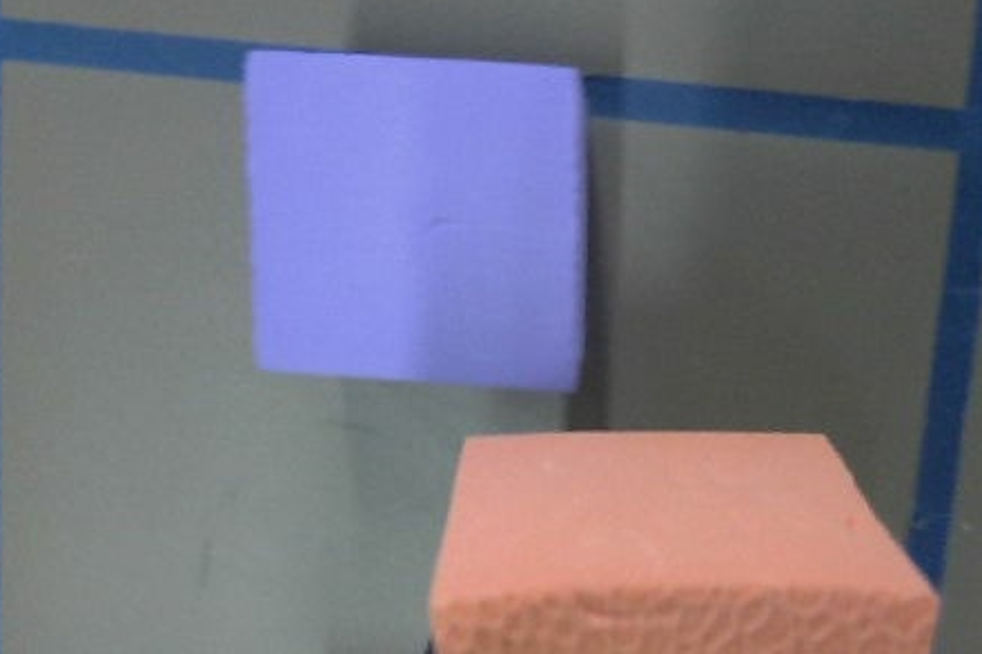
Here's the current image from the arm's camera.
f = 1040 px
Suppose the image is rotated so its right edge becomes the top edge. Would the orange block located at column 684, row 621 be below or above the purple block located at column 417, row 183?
Above.
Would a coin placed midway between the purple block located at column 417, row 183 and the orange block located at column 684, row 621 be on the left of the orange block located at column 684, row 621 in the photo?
Yes.
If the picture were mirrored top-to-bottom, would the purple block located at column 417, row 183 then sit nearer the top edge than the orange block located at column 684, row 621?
No.
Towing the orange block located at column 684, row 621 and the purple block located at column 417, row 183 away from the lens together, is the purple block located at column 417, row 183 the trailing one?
No.
